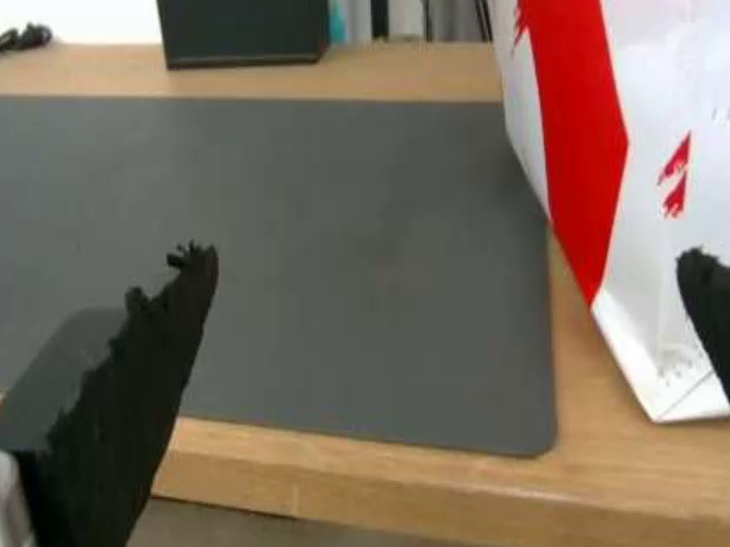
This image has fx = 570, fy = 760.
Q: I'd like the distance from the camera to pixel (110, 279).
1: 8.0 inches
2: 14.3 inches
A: 2
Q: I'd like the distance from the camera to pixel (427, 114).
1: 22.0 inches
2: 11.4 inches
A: 1
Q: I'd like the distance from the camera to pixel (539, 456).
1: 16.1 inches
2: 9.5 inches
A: 2
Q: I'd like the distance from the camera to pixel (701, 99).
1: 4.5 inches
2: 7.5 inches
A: 2
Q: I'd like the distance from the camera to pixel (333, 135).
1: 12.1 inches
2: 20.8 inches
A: 2
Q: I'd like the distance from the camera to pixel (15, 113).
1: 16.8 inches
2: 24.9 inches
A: 2
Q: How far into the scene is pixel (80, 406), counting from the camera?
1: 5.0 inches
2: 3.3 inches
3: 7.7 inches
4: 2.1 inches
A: 2
